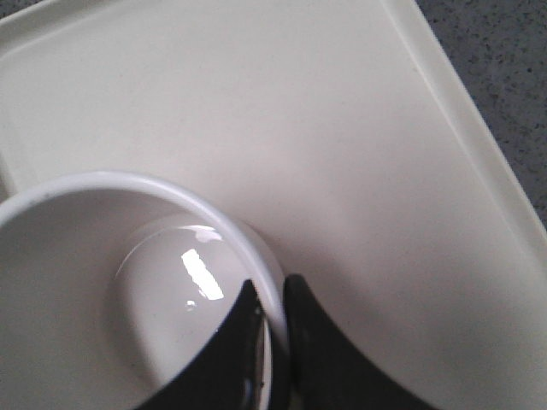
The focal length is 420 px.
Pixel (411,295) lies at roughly 19.3 centimetres from the camera.
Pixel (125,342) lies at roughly 17.2 centimetres from the camera.
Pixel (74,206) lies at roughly 12.1 centimetres from the camera.
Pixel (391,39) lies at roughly 20.8 centimetres from the camera.
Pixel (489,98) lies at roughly 20.6 centimetres from the camera.
